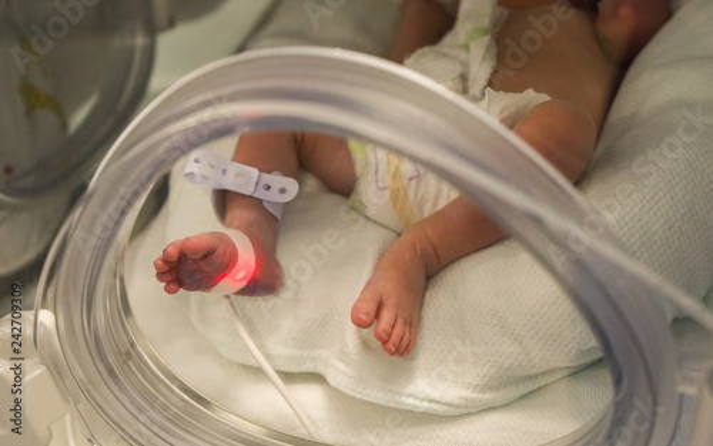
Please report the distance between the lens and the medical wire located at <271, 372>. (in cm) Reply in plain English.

The medical wire located at <271, 372> is at a depth of 60.5 centimeters.

